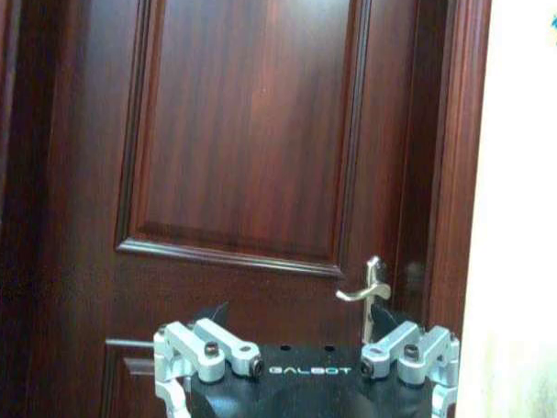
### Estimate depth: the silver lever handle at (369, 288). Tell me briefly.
Roughly 627mm from the viewpoint.

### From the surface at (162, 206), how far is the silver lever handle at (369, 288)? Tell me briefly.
It comes to 434mm.

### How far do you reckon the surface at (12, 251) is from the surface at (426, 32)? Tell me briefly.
Looks like 809mm.

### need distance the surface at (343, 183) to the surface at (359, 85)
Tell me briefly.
161mm

